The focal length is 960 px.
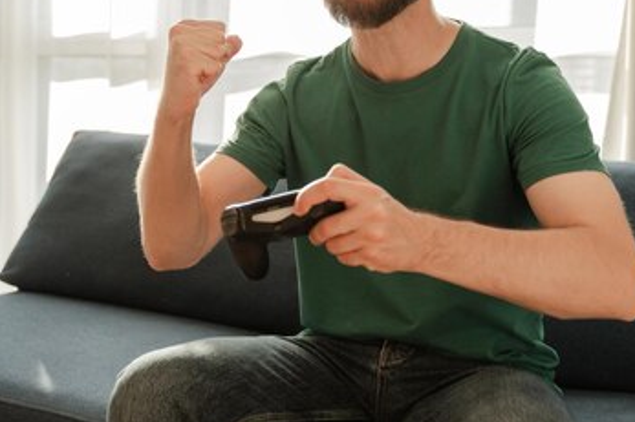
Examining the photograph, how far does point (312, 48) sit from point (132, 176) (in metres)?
0.70

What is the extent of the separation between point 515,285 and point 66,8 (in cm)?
214

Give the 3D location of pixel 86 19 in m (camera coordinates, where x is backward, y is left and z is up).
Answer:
(-2.82, 0.69, 0.57)

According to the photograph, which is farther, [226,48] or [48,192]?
[48,192]

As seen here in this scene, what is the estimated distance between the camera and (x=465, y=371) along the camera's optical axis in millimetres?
1231

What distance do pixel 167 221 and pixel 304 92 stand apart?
0.30m

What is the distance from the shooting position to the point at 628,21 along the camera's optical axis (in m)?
1.95

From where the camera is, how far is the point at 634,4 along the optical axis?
1918mm

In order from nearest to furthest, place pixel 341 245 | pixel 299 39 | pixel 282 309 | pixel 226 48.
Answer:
pixel 341 245 → pixel 226 48 → pixel 282 309 → pixel 299 39

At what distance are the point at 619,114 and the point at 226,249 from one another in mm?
873

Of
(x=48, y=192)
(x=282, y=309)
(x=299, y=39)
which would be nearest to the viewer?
(x=282, y=309)

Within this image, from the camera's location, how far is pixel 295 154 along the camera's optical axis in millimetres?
1441

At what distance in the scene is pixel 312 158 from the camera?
4.58 ft

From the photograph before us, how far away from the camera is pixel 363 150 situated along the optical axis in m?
1.35

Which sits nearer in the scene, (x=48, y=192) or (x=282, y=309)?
(x=282, y=309)

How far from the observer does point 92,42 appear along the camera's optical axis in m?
2.82

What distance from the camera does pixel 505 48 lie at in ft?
4.40

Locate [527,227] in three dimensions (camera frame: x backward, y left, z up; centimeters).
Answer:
(-135, -29, -2)

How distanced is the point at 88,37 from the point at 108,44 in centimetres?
10

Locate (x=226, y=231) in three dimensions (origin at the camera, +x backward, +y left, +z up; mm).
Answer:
(-1065, 101, -22)

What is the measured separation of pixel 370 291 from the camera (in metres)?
1.30

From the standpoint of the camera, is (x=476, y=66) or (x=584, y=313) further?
(x=476, y=66)

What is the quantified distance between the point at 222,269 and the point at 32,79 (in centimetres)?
140
